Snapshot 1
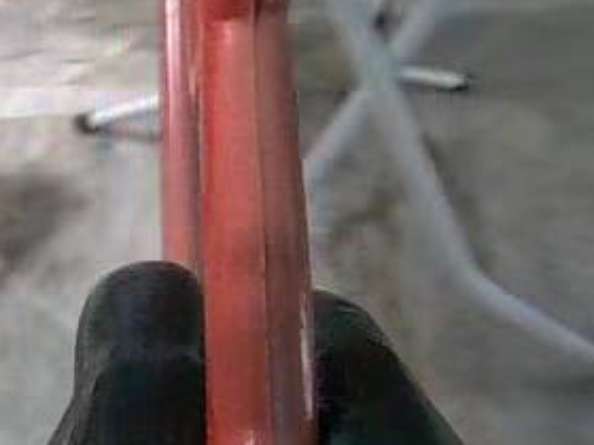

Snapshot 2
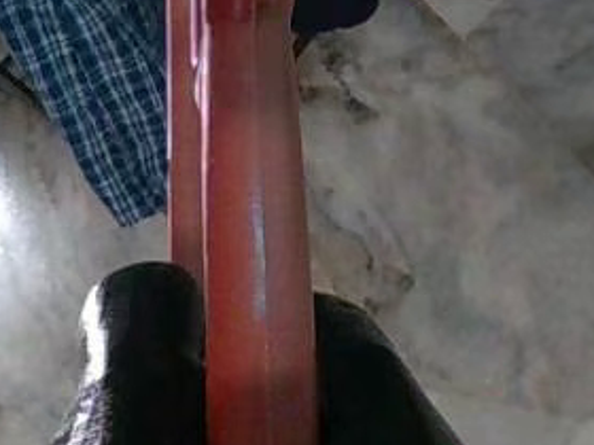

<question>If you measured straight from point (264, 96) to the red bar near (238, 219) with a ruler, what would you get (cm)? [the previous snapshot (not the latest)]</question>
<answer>1.2 cm</answer>
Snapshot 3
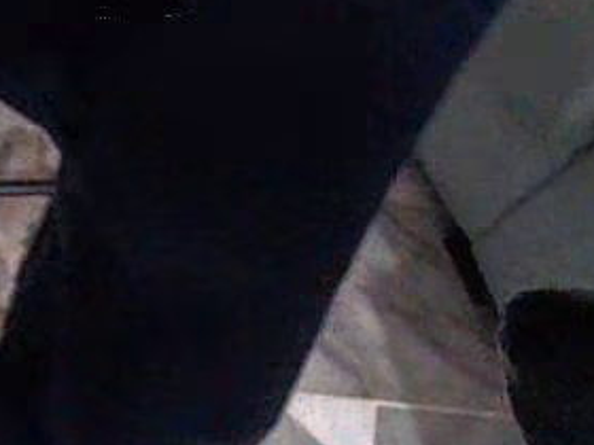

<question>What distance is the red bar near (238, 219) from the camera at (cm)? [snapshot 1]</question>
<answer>6.9 cm</answer>
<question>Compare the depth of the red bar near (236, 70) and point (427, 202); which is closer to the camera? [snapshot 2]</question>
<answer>The red bar near (236, 70)</answer>
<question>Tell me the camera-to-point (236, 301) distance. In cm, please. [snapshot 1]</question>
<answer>6.6 cm</answer>
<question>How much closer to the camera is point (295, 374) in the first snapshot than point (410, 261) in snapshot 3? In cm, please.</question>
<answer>108.3 cm</answer>
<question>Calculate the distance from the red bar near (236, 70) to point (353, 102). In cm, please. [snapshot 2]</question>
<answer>116.8 cm</answer>
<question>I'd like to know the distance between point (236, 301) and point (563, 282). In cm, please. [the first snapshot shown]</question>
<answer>110.3 cm</answer>
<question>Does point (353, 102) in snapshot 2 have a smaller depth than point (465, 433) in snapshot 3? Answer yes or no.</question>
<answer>No</answer>
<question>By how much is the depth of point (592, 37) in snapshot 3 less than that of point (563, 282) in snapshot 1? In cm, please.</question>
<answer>18.7 cm</answer>
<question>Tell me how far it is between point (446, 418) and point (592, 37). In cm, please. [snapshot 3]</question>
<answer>44.6 cm</answer>
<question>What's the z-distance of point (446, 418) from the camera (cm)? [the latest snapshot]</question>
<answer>102.1 cm</answer>
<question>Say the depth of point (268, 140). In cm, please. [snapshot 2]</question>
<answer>7.2 cm</answer>
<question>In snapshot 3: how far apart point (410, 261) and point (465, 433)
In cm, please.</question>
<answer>23.6 cm</answer>
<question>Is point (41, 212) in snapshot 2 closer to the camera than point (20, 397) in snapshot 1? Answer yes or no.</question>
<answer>No</answer>
